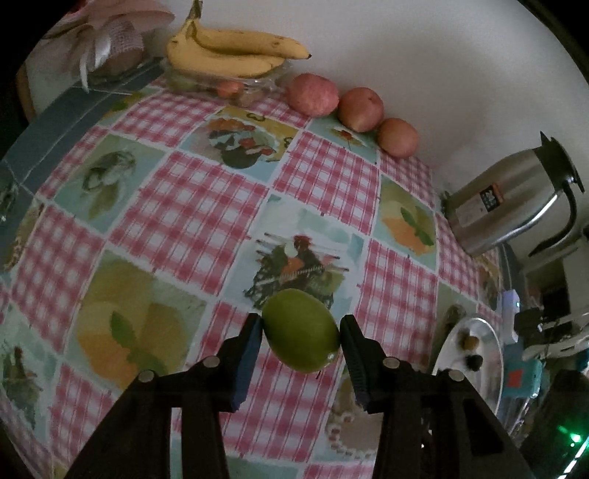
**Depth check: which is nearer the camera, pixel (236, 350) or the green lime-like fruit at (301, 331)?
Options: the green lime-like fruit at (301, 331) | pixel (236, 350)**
pixel (236, 350)

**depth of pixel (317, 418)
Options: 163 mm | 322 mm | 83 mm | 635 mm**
163 mm

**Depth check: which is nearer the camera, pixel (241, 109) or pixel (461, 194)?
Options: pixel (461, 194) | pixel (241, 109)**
pixel (241, 109)

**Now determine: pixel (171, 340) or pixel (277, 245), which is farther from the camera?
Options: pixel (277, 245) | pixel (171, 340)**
pixel (277, 245)

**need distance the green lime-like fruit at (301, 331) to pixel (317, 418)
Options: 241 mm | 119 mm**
119 mm

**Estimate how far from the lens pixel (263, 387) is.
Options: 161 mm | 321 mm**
161 mm

